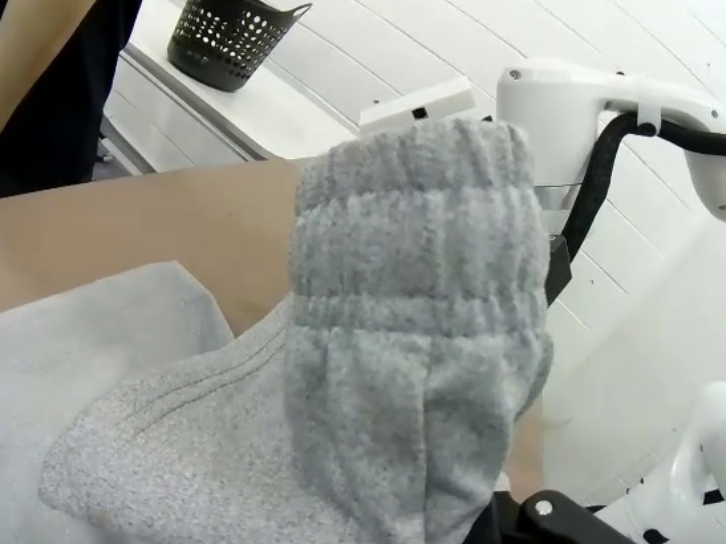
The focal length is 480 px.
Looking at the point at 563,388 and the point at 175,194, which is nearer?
the point at 175,194

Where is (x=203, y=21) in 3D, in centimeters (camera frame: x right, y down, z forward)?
(-30.4, -48.6, 80.5)

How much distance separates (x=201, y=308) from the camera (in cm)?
39.0

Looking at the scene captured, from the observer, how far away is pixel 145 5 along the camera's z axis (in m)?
1.105

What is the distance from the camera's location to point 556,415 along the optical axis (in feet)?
5.656

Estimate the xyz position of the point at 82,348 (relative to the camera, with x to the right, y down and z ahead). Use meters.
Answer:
(-0.189, 0.051, 0.283)

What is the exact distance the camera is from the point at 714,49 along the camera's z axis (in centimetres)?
129.0

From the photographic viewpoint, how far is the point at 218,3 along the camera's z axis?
785mm

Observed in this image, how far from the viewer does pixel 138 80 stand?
72.68 inches

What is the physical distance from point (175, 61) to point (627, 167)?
1.472 metres

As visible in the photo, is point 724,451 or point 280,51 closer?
point 724,451

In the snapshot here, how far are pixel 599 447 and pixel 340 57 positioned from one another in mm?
1834

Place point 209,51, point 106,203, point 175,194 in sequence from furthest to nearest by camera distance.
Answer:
1. point 209,51
2. point 175,194
3. point 106,203

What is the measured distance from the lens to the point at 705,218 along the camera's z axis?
137.2cm

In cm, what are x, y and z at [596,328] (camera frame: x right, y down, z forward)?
(85.9, 20.4, 161.1)

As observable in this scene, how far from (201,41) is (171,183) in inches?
19.02

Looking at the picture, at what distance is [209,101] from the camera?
82.1cm

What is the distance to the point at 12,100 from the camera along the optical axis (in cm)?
32.1

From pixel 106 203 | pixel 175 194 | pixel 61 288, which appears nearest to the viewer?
pixel 61 288

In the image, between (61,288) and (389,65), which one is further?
(389,65)

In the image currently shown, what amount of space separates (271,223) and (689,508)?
74.0 cm

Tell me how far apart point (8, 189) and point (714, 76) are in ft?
6.622

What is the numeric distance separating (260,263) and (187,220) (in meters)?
0.090
